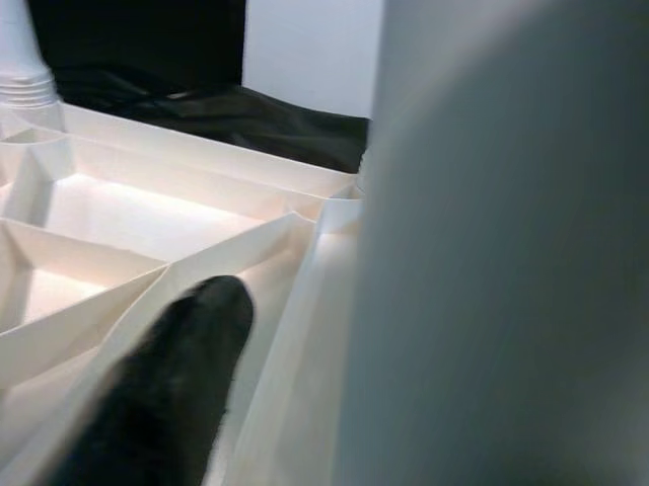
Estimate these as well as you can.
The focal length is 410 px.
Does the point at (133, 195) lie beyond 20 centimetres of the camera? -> yes
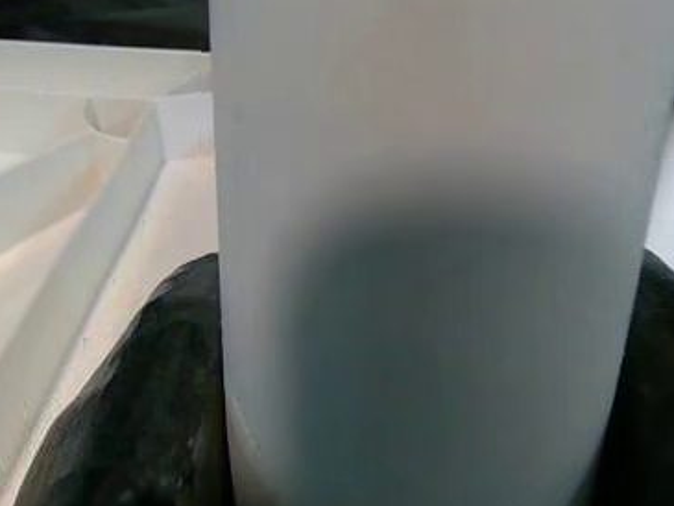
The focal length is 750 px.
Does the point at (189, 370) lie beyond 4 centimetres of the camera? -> yes
